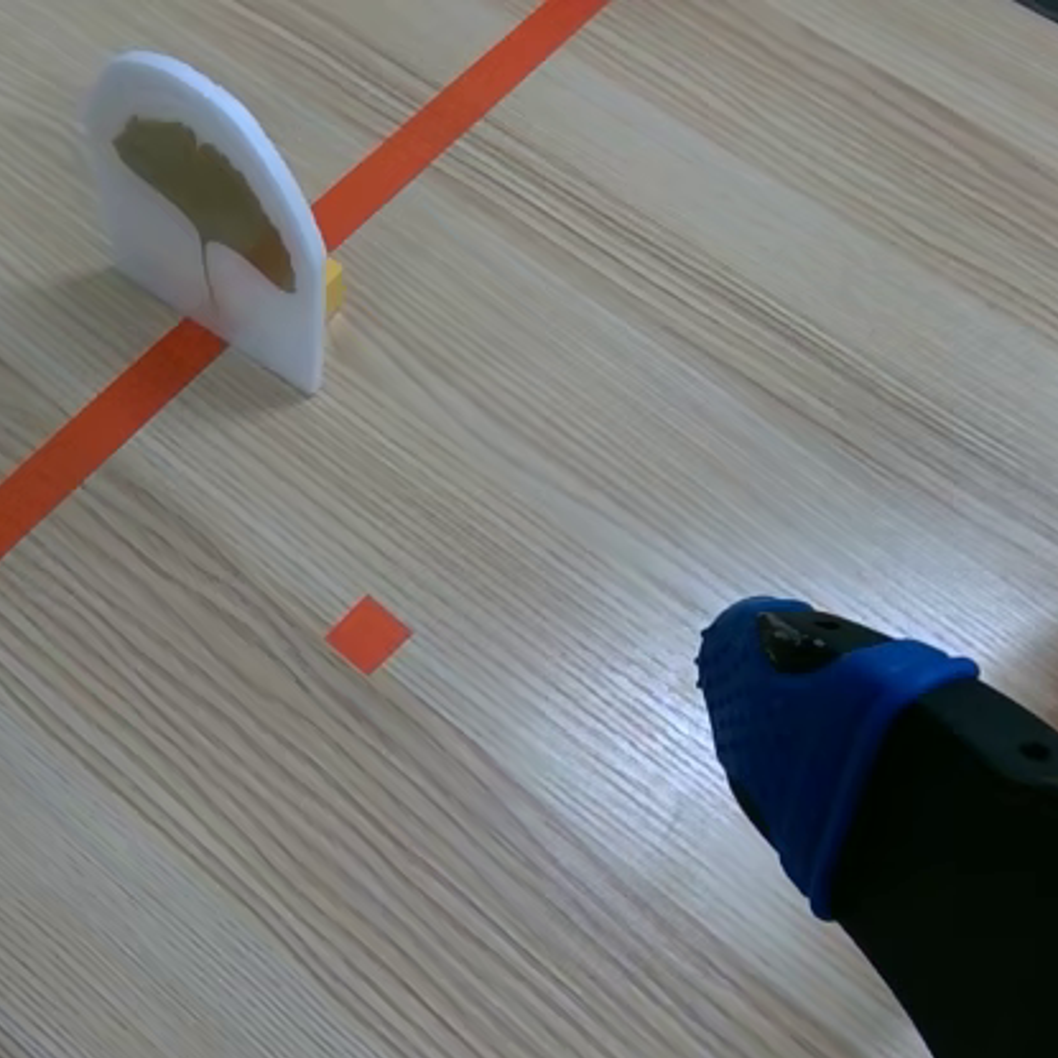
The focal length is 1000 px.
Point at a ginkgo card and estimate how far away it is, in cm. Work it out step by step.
Location: (205, 205)
Endpoints: (84, 113), (325, 294)
Apparent span = sqrt((325 - 84)^2 + (294 - 113)^2) = 301 px
Physical span ≈ 8.7 cm
Depth = focal length * physical span / apparent span = 1000 * 8.7 / 301 = 28.9 cm
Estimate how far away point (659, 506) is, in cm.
33.2
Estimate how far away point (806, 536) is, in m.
0.329
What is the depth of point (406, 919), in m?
0.284
